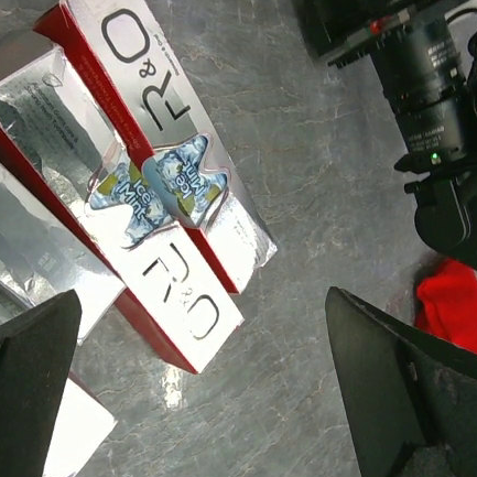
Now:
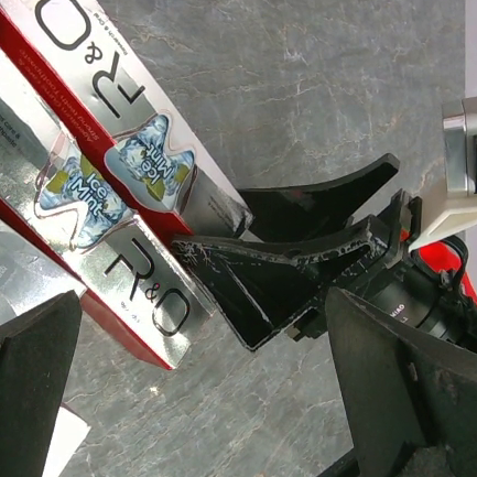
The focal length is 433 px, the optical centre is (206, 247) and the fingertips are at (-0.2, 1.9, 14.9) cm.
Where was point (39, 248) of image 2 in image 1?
[85, 244]
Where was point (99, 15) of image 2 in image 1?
[159, 37]
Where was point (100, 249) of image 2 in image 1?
[141, 251]
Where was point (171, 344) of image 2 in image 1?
[198, 349]
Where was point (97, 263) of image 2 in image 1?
[137, 264]
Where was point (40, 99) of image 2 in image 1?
[98, 107]
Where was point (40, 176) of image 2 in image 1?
[92, 178]
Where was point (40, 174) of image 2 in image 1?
[92, 176]
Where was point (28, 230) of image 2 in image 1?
[77, 227]
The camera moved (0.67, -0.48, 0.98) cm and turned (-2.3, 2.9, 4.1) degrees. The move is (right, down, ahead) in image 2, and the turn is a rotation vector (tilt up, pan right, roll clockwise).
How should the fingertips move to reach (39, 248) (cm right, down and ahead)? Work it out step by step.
Match in image 1: (85, 244)
Lens distortion: small
With the camera's turn undone = (85, 244) rotated by (2.3, -2.9, -4.1) degrees = (60, 236)
Disparity in x = 60 − 39 = 21 px
Pixels from centre = 60 − 206 = -146 px
Depth = (focal length × move right − pixels from centre × move ahead) ÷ disparity = (433 × 0.67 − (-146) × 0.98) ÷ 21 = (290.11 − (-143.08)) ÷ 21 = 433.19 ÷ 21 = 20.6 cm
Right of the camera = (x − centre x) × depth ÷ focal length = (39 − 206) × 20.6 ÷ 433 = -7.9 cm
Down from the camera = (y − centre y) × depth ÷ focal length = (248 − 247) × 20.6 ÷ 433 = 0.0 cm
From the fingertips = (right, down, depth) − fingertips = (-7.9, 0.0, 20.6) − (-0.2, 1.9, 14.9) = (-7.7, -1.9, 5.7) cm
Would closing now pinch that exact spot? no
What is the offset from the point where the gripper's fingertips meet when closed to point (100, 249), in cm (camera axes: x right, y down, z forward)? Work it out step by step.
Match in image 1: (141, 251)
Lens distortion: small
With the camera's turn undone = (141, 251) rotated by (2.3, -2.9, -4.1) degrees = (118, 239)
Disparity in x = 118 − 100 = 18 px
Pixels from centre = 118 − 206 = -88 px
Depth = (focal length × move right − pixels from centre × move ahead) ÷ disparity = (433 × 0.67 − (-88) × 0.98) ÷ 18 = (290.11 − (-86.24)) ÷ 18 = 376.35 ÷ 18 = 20.9 cm
Right of the camera = (x − centre x) × depth ÷ focal length = (100 − 206) × 20.9 ÷ 433 = -5.1 cm
Down from the camera = (y − centre y) × depth ÷ focal length = (249 − 247) × 20.9 ÷ 433 = 0.1 cm
From the fingertips = (right, down, depth) − fingertips = (-5.1, 0.1, 20.9) − (-0.2, 1.9, 14.9) = (-4.9, -1.8, 6.0) cm
Would closing now pinch that exact spot? no
